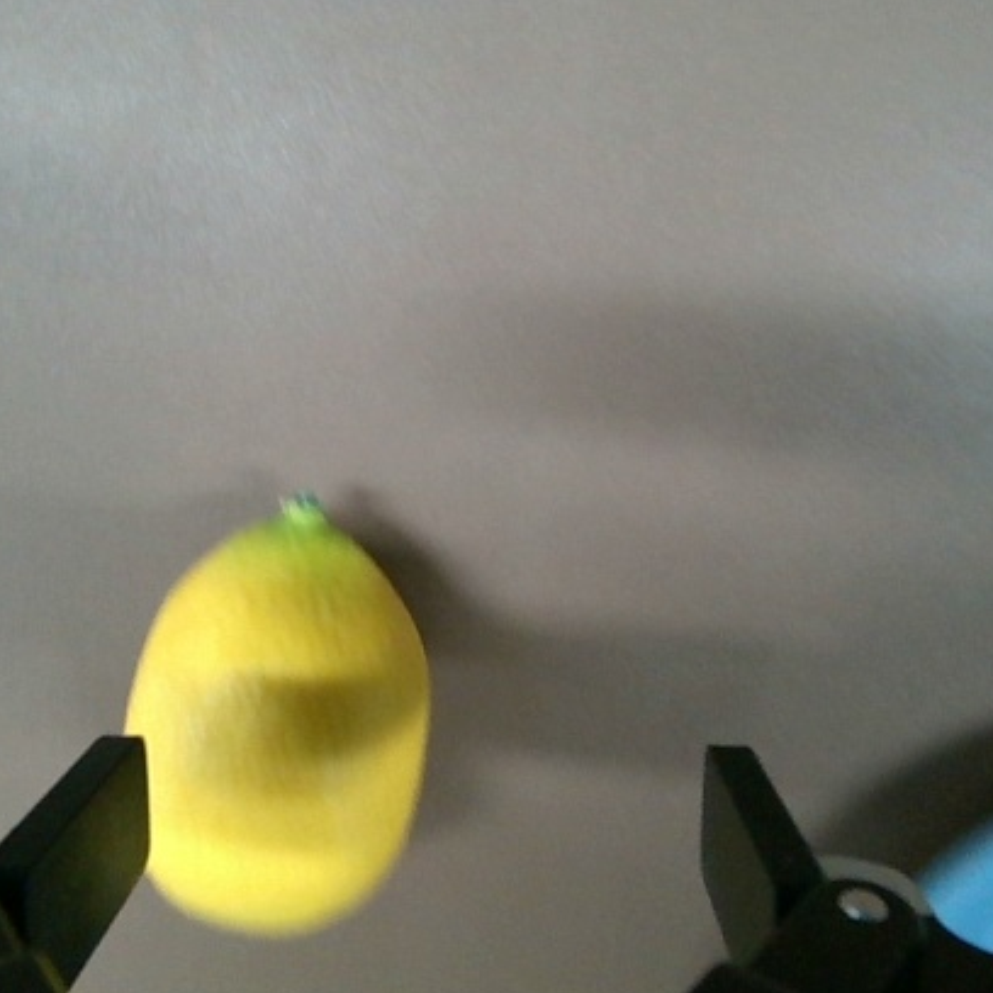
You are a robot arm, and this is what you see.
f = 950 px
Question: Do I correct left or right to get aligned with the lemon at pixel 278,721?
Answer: left

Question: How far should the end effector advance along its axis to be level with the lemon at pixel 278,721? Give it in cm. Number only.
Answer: 1.2

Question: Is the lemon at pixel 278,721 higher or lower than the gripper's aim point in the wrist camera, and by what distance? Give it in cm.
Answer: 0.8 up

